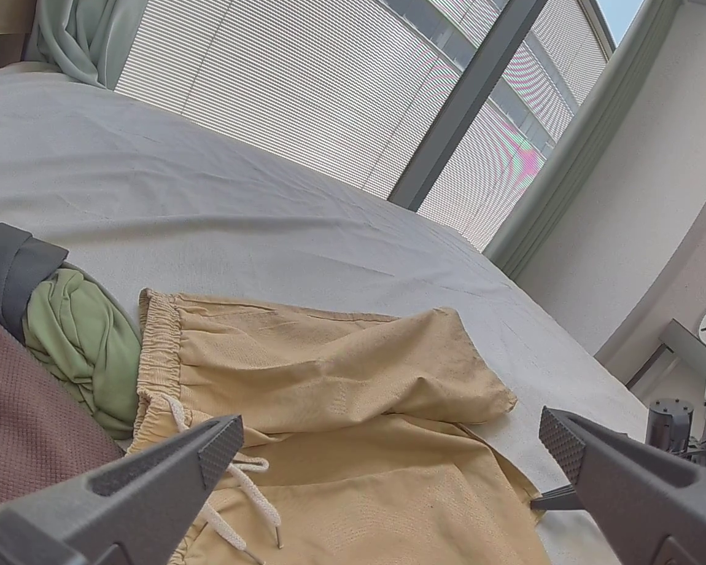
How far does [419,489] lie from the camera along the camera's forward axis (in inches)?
10.35

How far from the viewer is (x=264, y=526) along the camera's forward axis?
17.7cm

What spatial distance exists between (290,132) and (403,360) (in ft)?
3.448

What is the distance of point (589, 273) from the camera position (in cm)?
168.9

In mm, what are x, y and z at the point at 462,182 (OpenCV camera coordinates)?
(566, -520, 1537)

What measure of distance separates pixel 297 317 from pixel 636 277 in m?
2.043

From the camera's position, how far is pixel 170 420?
0.175 m

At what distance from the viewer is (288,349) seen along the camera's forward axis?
0.333m

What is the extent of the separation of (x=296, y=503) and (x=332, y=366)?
0.368 feet

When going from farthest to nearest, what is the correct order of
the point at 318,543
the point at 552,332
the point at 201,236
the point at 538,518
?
1. the point at 552,332
2. the point at 201,236
3. the point at 538,518
4. the point at 318,543

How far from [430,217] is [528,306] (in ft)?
2.358

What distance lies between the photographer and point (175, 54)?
2.628ft

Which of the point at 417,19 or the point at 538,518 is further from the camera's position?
the point at 417,19

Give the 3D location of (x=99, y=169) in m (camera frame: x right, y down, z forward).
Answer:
(-0.394, -0.164, 0.399)

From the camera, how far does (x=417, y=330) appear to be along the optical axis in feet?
1.483

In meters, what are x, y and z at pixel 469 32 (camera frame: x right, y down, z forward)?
(0.512, -1.131, 1.123)

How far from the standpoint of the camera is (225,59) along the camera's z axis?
34.67 inches

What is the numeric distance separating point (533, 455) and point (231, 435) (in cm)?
45.3

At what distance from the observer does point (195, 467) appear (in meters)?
0.069

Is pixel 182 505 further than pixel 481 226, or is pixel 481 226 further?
pixel 481 226

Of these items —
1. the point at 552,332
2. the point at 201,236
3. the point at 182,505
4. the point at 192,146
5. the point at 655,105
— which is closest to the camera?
the point at 182,505

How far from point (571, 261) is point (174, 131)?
7.193ft
